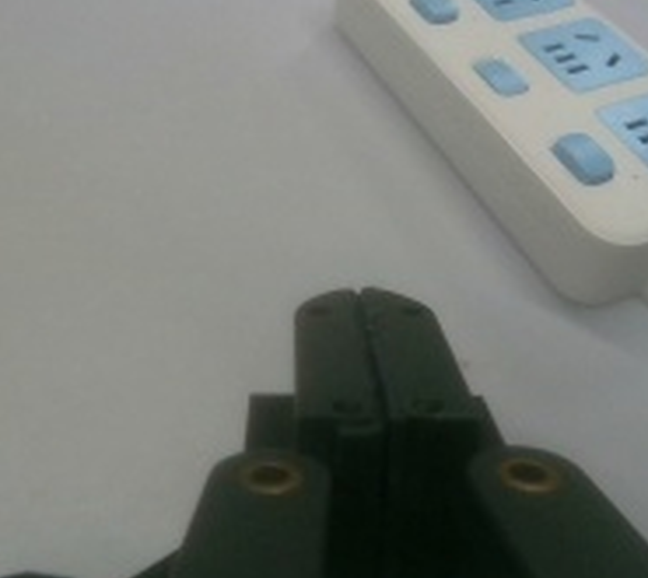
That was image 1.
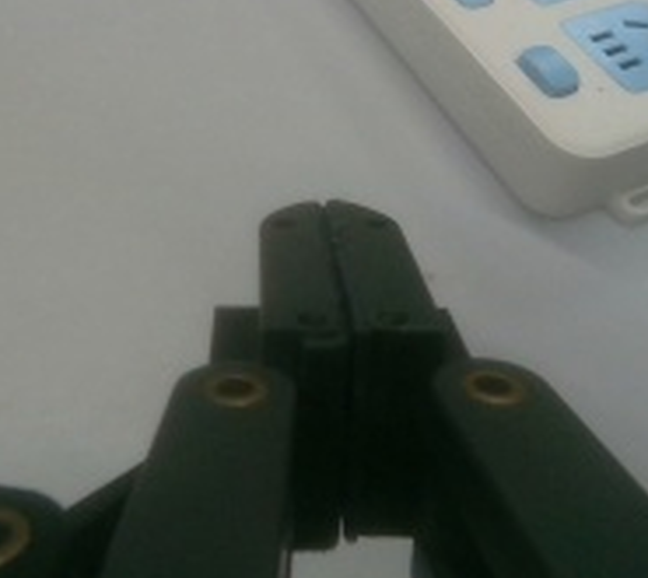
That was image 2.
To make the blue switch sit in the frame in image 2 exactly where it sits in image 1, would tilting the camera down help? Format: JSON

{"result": "no"}

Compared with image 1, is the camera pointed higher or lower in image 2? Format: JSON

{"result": "lower"}

